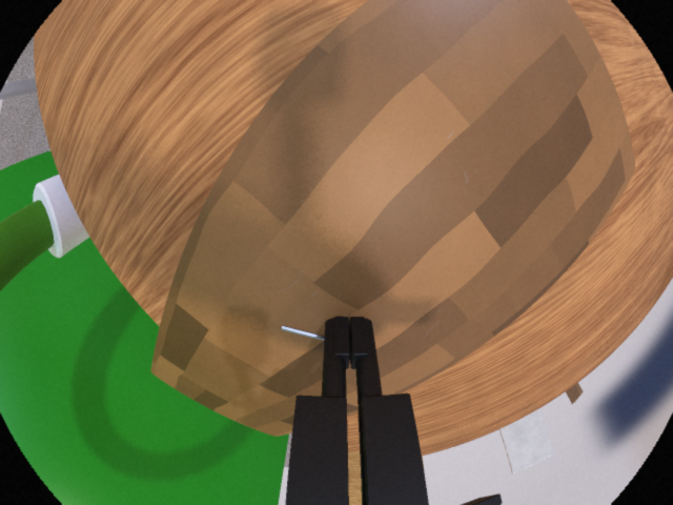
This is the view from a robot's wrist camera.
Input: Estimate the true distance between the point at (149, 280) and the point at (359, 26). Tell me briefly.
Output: About 0.218 meters apart.
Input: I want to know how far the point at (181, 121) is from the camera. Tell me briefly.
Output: 0.092 meters.
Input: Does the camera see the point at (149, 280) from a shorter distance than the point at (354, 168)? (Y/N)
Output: N.
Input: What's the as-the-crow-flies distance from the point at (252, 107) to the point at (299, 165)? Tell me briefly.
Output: About 0.038 meters apart.
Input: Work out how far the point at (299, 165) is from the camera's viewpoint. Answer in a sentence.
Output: The camera is 0.104 meters from the point at (299, 165).
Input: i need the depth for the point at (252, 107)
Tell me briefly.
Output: 0.090 meters from the camera.
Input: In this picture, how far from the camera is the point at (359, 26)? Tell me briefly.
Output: 0.069 meters, roughly.
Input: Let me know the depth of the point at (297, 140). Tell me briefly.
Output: Approximately 0.098 meters.
